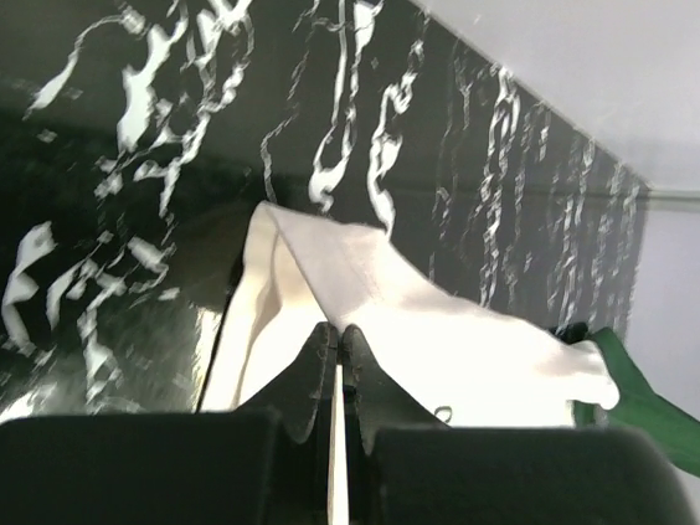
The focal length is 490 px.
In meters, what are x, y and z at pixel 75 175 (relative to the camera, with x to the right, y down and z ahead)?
(-0.079, -0.025, 0.138)

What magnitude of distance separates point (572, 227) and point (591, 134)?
0.096 meters

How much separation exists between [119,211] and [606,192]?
1.900ft

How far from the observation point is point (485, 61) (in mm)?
313

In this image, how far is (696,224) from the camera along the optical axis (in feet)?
2.621

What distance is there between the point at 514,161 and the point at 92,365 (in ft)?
1.042

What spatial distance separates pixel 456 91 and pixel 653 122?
0.785ft

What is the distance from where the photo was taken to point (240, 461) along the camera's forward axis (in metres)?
0.031

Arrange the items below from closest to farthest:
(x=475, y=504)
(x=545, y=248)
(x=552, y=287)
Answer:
1. (x=475, y=504)
2. (x=545, y=248)
3. (x=552, y=287)

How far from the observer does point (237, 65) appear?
0.174m

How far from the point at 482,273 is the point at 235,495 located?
0.338 metres

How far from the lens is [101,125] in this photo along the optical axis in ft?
0.465

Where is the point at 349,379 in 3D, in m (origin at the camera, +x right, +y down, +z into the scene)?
(0.000, 0.023, 0.097)

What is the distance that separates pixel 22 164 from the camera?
5.05 inches

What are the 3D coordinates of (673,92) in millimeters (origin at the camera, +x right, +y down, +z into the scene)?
(226, -119, 338)

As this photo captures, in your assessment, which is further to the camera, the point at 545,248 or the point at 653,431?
the point at 653,431

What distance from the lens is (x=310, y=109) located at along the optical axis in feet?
0.668

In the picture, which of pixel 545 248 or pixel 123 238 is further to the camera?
pixel 545 248

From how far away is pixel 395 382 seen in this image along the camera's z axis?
95 mm

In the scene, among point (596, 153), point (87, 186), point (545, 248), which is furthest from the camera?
point (596, 153)

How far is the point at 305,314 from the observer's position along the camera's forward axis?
0.197m

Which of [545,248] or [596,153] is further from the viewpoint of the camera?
[596,153]

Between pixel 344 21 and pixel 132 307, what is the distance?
14.8cm
